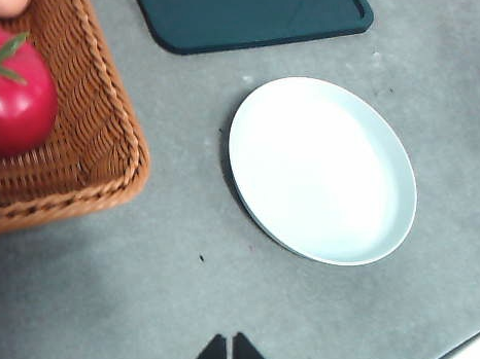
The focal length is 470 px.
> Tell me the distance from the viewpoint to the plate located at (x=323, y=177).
43.1 cm.
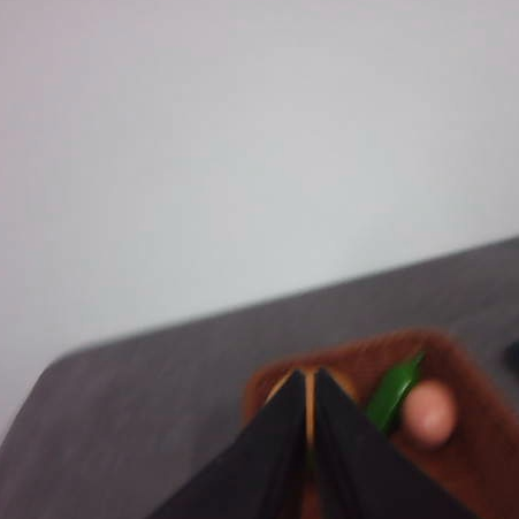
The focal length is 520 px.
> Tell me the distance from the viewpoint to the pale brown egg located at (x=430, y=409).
42.3 cm.
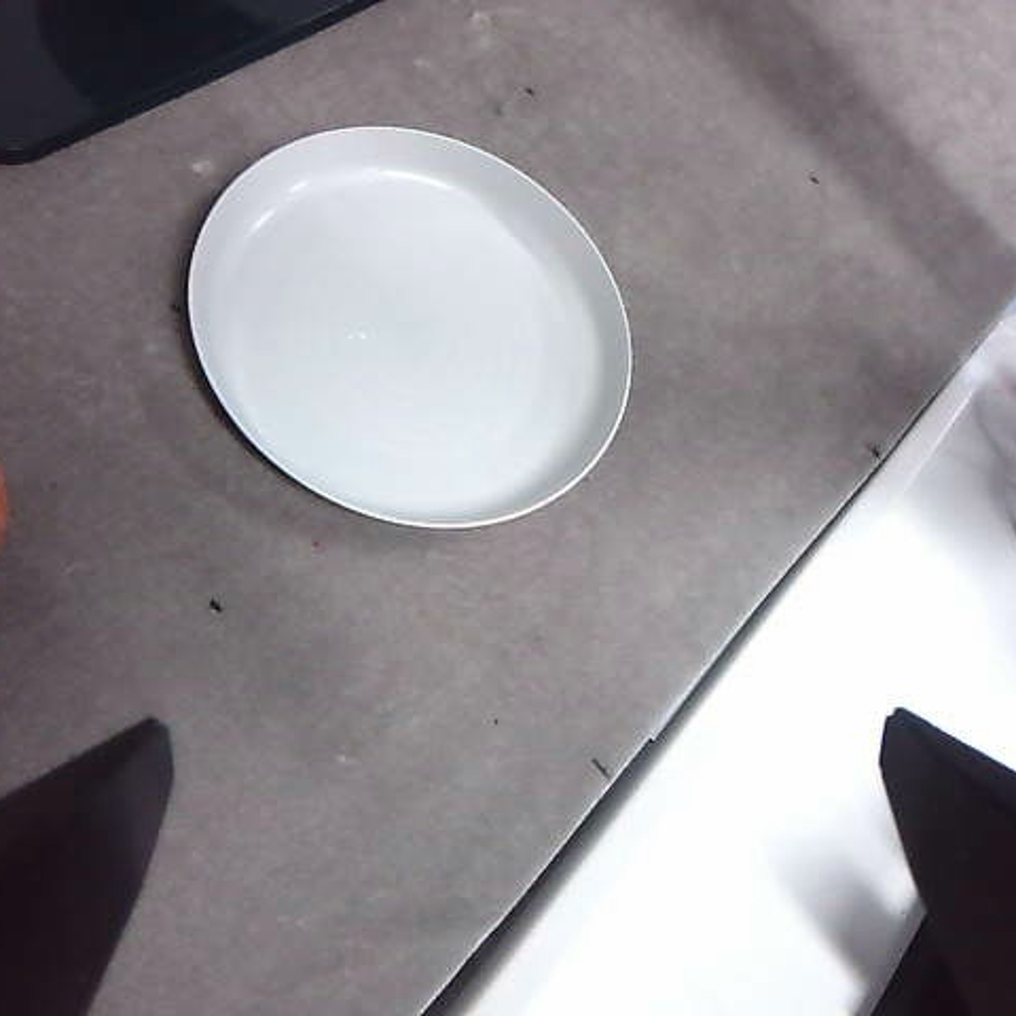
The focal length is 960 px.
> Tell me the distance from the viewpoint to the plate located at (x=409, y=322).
41.3 cm.
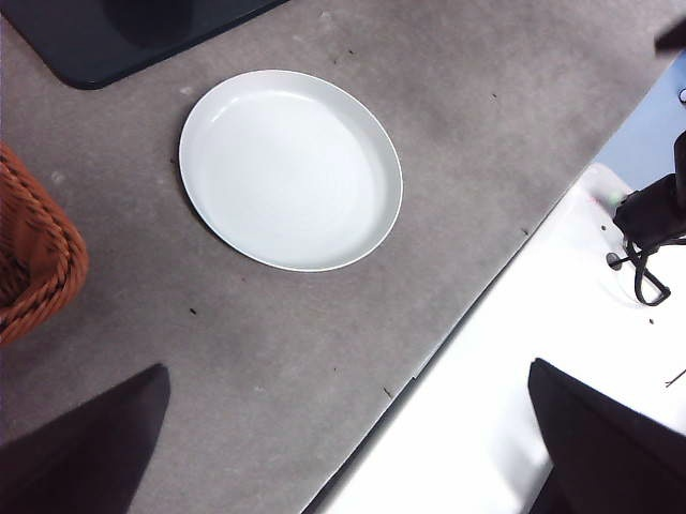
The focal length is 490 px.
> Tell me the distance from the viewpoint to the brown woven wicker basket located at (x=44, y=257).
28.9 cm.
